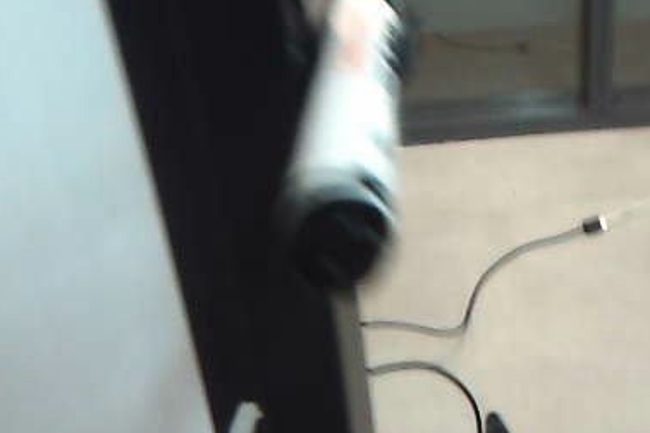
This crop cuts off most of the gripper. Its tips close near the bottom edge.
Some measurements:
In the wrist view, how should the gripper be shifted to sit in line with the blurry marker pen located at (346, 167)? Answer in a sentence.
Shift 0.5 cm left and 1.8 cm up.
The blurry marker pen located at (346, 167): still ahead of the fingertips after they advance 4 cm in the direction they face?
No.
